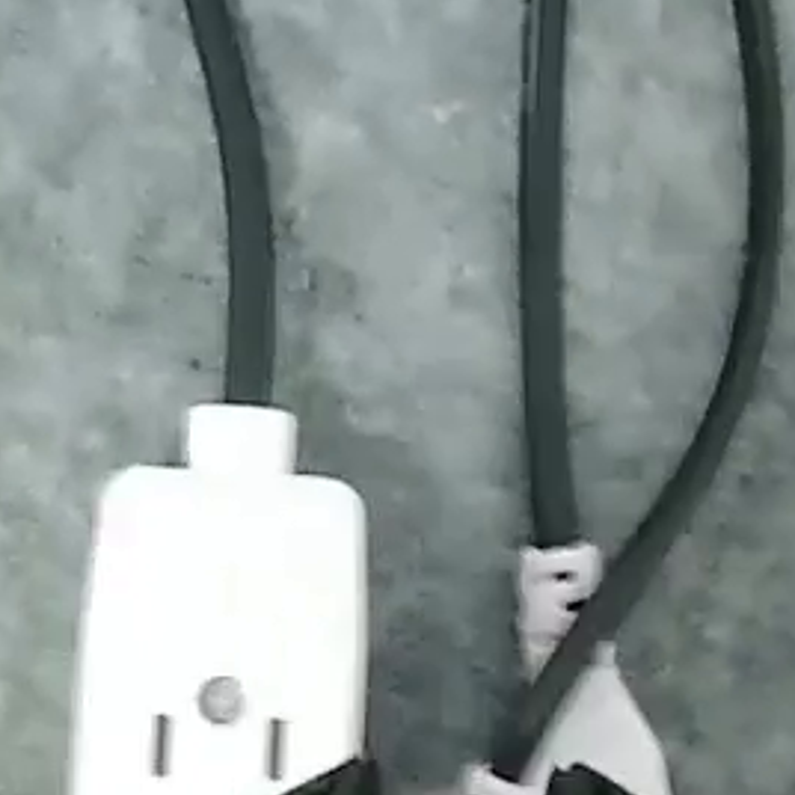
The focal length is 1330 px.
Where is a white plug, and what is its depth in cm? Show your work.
Pixel: (223, 615)
Edge pixels: (78, 656), (362, 674)
Size in pixels = √((362 - 78)² + (674 - 656)²) = 285 px
Real size ≈ 3.0 cm
Depth = focal length · real size / size in pixels = 1330 · 3.0 / 285 = 14.0 cm
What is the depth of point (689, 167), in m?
0.174
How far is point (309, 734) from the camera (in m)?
0.146
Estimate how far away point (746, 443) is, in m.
0.177
